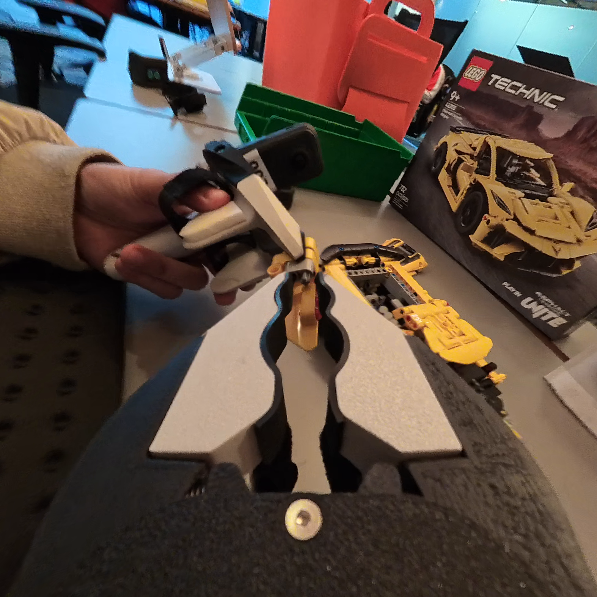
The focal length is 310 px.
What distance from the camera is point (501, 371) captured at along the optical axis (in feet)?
1.10

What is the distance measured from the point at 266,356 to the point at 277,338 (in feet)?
0.05

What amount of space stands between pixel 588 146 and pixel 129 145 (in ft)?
2.06

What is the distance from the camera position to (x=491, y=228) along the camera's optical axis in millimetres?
469

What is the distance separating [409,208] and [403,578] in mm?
628

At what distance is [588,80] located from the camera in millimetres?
3257

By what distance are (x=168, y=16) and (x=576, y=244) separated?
3041 mm

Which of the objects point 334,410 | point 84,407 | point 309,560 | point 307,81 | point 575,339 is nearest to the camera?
point 309,560

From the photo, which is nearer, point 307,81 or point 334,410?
point 334,410

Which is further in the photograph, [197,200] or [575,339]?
[575,339]

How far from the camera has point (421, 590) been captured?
0.04 m

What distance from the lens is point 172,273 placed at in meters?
0.22

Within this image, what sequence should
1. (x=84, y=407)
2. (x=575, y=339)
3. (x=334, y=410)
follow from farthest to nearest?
(x=575, y=339), (x=84, y=407), (x=334, y=410)

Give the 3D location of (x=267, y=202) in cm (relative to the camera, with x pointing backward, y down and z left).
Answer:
(-16.8, -5.1, 1.6)

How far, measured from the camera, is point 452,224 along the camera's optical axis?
522 mm

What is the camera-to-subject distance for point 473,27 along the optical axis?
420.9cm

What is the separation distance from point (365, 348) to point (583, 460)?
33.4cm

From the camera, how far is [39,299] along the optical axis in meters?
0.22

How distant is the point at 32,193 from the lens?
0.21 m

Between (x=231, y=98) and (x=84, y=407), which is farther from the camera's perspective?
(x=231, y=98)

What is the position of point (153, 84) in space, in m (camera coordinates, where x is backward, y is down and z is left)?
(-0.736, -0.489, 0.333)

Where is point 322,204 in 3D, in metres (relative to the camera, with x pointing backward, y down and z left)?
(-0.539, -0.162, -0.044)

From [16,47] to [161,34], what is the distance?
33.12 inches
